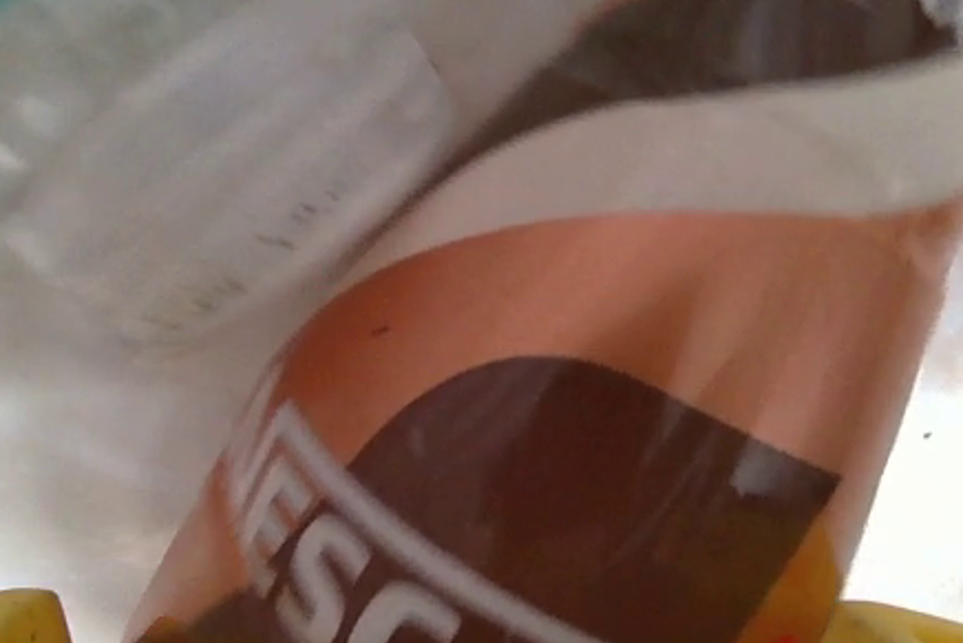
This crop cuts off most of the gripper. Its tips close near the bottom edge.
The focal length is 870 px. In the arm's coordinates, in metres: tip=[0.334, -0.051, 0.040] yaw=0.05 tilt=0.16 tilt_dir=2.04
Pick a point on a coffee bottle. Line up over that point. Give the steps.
Coffee bottle: at (557, 449)
Spot straight below the gripper: (451, 513)
Error right in the image ≈ 0.010 m
Error up in the image ≈ 0.036 m
Image right, in the arm's axes = (cos(yaw), sin(yaw)) = (cos(0.05), sin(0.05)) = (0.999, 0.050)
Image up, in the arm's axes = (-sin(yaw), cos(yaw)) = (-0.050, 0.999)
Move = error right × image right + error up × image up = 0.010 × (0.999, 0.050) + 0.036 × (-0.050, 0.999) = (0.008, 0.036) m
New position = tip + move = (0.334, -0.051) + (0.008, 0.036) = (0.342, -0.015) m
Length of the move = √(0.008² + 0.036²) = 0.037 m
Lined up before moving (within 0.02 m)? 0.037 ≥ 0.02, so no
